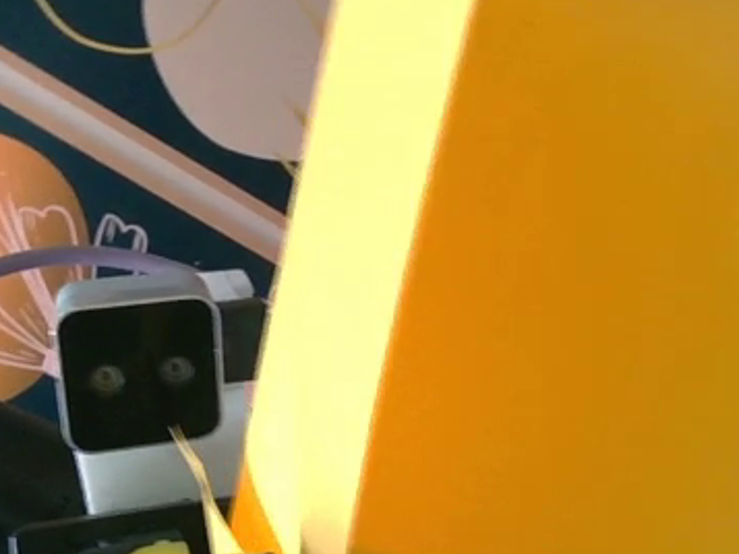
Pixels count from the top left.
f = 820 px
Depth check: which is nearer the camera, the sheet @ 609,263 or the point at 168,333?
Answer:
The sheet @ 609,263.
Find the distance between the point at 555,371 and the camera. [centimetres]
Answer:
About 8.9 centimetres.
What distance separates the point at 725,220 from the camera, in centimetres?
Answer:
About 8.3 centimetres.
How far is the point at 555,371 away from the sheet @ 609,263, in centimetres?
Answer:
About 1.3 centimetres.
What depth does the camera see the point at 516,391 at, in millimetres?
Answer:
About 88 millimetres.
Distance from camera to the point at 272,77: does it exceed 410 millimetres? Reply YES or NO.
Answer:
YES.
